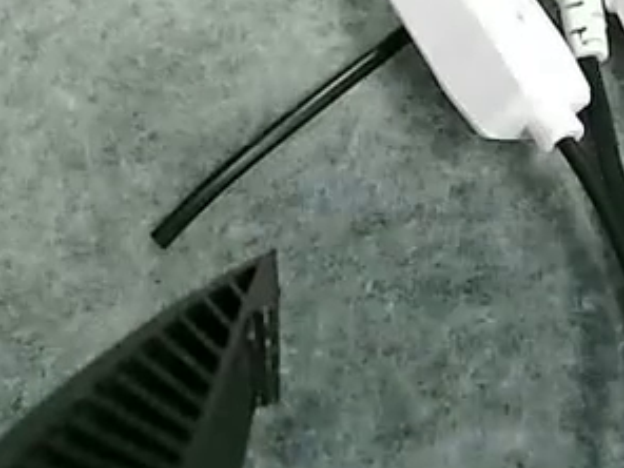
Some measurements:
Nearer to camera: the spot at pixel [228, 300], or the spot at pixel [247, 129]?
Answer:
the spot at pixel [228, 300]
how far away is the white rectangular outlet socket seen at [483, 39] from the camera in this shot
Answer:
about 8.4 inches
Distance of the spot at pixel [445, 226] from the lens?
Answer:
about 8.8 inches
